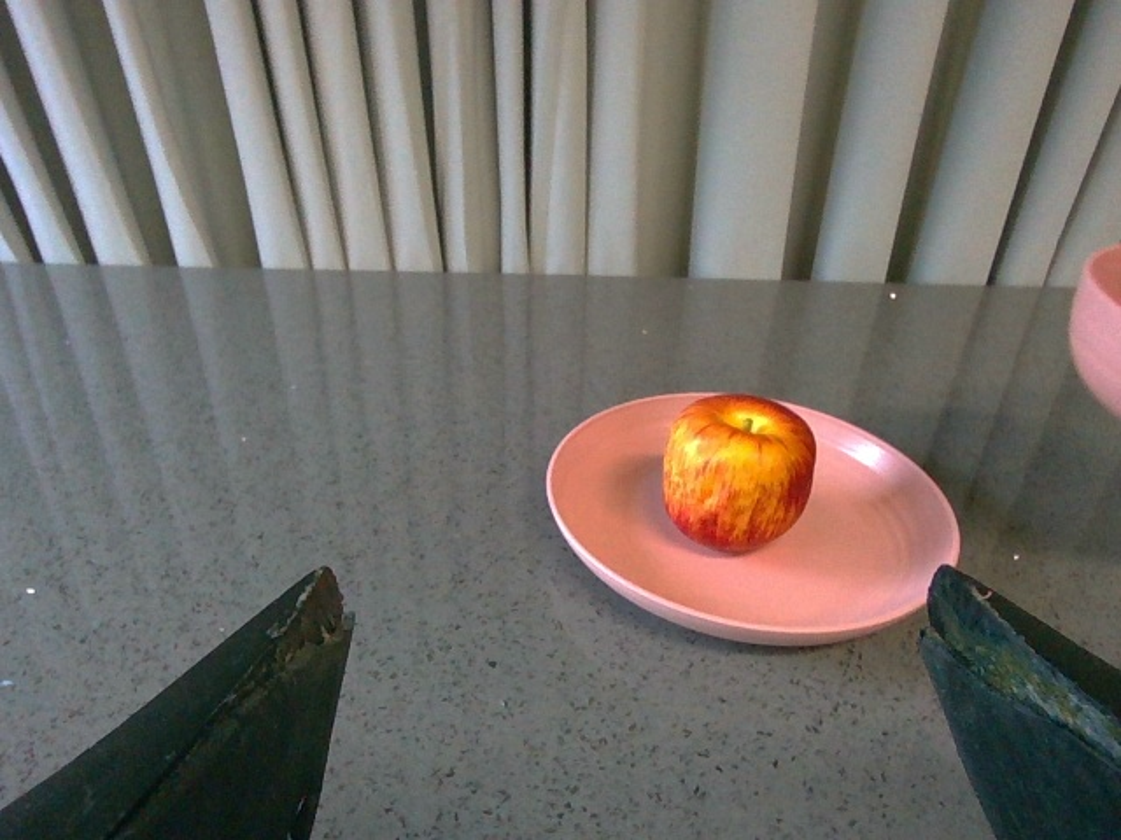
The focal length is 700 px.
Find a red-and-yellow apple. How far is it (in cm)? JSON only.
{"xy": [740, 468], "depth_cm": 29.8}
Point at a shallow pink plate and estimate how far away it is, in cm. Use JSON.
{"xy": [876, 560], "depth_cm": 33.0}
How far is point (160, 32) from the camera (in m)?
0.626
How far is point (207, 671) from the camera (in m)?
0.075
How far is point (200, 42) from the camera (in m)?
0.637
